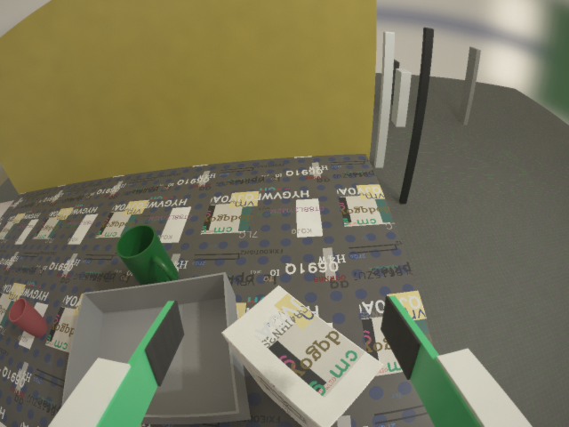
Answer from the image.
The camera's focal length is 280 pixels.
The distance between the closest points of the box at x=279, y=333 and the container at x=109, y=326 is 0.022 metres.
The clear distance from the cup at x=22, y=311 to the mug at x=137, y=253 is 0.231 metres.
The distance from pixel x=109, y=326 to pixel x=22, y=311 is 0.213 metres.
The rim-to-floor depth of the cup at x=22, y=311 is 0.065 metres.
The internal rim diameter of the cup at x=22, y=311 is 0.048 metres.
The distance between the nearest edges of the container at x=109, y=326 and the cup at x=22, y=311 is 0.139 metres.
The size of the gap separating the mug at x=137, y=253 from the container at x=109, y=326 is 0.007 metres.
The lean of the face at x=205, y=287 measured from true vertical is 0°.
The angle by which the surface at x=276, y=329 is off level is 0°.
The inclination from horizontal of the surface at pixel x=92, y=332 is 90°.
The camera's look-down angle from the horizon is 42°.
